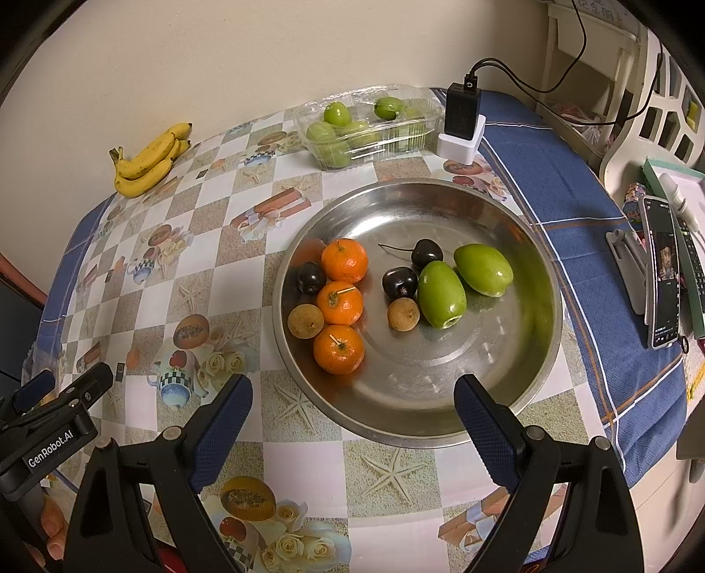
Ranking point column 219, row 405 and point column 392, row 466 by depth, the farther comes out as point column 392, row 466.
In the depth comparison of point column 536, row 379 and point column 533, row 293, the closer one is point column 536, row 379.
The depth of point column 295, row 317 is 20.2 cm.
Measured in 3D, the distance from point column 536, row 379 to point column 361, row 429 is 12.6 cm.
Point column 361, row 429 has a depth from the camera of 15.9 cm.
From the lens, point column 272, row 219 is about 29.8 cm away.
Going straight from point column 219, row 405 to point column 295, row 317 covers 12.3 cm.
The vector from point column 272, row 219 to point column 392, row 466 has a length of 28.0 cm.
